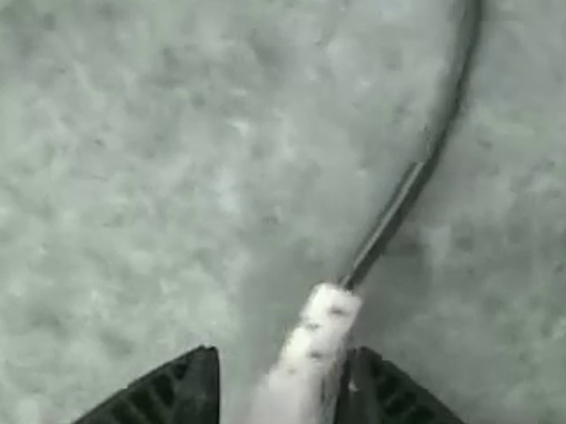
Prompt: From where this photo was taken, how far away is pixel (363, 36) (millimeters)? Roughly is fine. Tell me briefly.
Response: It's roughly 129 millimetres from the lens.

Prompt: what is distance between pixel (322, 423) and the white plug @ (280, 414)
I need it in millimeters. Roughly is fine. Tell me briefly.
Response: Close to 14 millimetres.

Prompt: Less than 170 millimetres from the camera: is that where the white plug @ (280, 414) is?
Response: yes

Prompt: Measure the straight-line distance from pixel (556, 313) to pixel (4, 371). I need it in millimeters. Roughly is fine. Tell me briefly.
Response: I get 94 millimetres.

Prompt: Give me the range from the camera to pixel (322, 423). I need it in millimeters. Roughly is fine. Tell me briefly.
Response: Its depth is about 133 millimetres.

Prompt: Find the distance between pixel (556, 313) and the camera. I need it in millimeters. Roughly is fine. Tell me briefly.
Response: That's 126 millimetres.

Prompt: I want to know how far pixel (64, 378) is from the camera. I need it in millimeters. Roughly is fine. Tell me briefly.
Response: The camera is 139 millimetres from pixel (64, 378).

